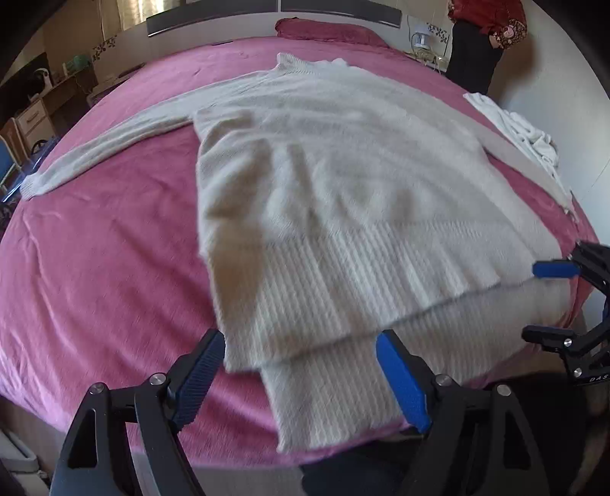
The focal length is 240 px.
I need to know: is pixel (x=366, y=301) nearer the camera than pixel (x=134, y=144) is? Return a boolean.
true
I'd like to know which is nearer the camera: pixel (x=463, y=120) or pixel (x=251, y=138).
pixel (x=251, y=138)
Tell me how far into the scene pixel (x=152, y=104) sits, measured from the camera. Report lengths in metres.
around 0.293 m
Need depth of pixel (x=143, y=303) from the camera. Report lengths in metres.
around 0.155 m
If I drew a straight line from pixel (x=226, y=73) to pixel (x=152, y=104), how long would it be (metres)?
around 0.172 m
